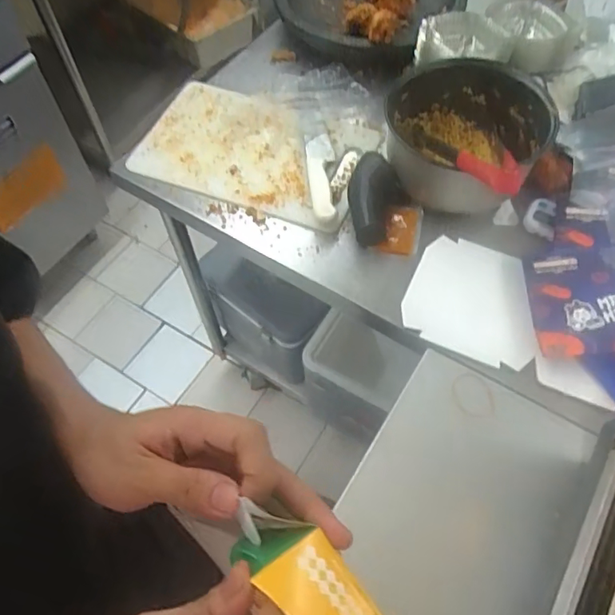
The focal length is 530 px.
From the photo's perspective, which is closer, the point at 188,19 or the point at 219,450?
the point at 219,450

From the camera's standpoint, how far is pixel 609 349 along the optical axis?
25.32 inches

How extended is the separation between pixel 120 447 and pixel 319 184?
0.622 meters

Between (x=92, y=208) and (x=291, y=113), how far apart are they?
1.048 metres

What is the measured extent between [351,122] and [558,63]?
0.365 metres

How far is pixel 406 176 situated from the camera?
0.801 m

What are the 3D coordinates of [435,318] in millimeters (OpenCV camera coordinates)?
(172, 14, 708)

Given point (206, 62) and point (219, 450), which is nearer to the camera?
point (219, 450)

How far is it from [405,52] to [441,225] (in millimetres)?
394

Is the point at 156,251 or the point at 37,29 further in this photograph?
the point at 156,251

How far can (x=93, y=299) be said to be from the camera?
186.2 cm

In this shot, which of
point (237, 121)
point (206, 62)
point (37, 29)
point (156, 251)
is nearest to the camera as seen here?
point (237, 121)

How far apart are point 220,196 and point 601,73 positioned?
70.7 centimetres

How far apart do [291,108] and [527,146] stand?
1.326 ft

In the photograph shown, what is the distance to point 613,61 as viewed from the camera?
0.926m

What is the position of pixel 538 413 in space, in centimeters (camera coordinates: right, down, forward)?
(28.3, 13.0, 64.6)

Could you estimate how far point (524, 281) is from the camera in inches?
28.22

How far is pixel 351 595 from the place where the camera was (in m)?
0.256

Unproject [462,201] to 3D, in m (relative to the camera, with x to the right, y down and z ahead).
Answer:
(0.233, -0.158, 0.789)

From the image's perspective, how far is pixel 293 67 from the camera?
3.360 feet

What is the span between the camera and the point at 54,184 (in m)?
1.392

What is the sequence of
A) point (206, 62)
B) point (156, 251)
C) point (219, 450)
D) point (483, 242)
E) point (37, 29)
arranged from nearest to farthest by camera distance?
1. point (219, 450)
2. point (483, 242)
3. point (37, 29)
4. point (156, 251)
5. point (206, 62)

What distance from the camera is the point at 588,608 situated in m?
0.415
